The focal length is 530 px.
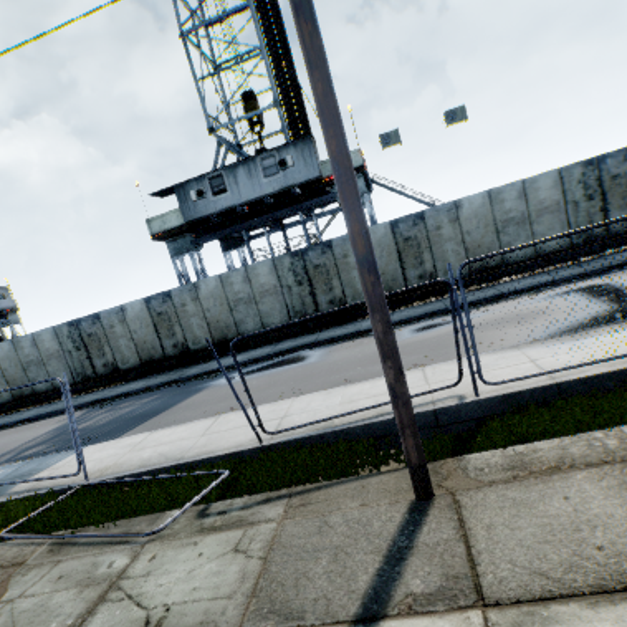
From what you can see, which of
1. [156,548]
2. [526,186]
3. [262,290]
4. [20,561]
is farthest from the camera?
[262,290]

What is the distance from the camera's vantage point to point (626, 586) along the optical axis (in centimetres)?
374

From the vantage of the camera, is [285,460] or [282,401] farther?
[282,401]

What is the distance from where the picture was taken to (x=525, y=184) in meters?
21.0

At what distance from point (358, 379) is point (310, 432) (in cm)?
396

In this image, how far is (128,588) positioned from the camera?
17.7 ft

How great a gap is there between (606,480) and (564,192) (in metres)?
17.8

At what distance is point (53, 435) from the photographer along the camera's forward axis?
16870 mm

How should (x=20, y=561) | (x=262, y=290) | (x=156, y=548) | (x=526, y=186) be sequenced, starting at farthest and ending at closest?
(x=262, y=290), (x=526, y=186), (x=20, y=561), (x=156, y=548)

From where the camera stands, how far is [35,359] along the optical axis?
24.6 metres

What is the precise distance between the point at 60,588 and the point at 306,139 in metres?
22.4

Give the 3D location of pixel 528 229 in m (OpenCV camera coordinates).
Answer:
(7.93, -2.94, 21.15)

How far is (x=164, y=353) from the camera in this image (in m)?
23.7

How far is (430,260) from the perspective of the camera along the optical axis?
21.7 metres

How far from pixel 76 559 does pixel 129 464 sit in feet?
12.9

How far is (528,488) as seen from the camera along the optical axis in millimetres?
5448

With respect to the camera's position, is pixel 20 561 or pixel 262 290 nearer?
pixel 20 561

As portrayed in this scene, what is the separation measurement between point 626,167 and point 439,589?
20.4m

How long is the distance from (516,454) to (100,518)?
20.4 feet

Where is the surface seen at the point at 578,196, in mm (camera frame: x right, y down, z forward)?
(9468, -4020, 20798)

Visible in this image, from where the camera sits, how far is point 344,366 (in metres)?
14.9

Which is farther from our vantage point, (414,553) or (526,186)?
(526,186)

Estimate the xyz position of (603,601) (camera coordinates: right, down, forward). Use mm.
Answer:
(2056, 2059, 3648)
